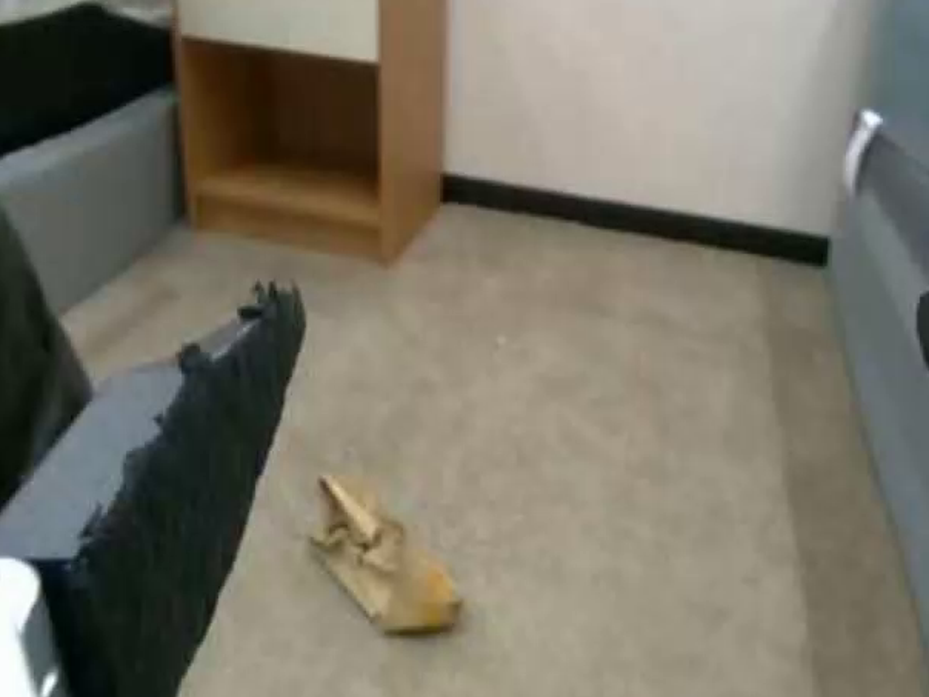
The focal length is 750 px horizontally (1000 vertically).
(1) How long is the tan paper, measured along its longest visible side, in cm?
Solution: Approx. 16.0 cm
